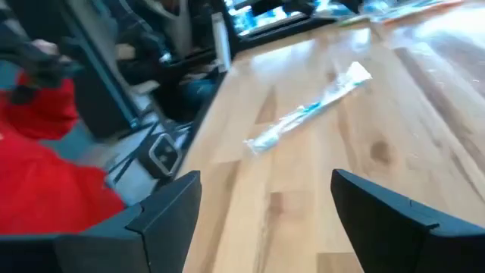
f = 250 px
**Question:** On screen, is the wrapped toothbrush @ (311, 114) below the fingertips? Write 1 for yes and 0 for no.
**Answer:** 0.

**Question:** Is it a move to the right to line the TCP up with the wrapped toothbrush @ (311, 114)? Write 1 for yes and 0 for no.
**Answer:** 1

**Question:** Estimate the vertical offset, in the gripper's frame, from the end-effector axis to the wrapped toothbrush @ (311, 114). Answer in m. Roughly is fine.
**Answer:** It's 0.03 meters down.

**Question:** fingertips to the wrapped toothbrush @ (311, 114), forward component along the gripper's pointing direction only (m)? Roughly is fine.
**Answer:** Roughly 0.22 meters ahead of the tips.

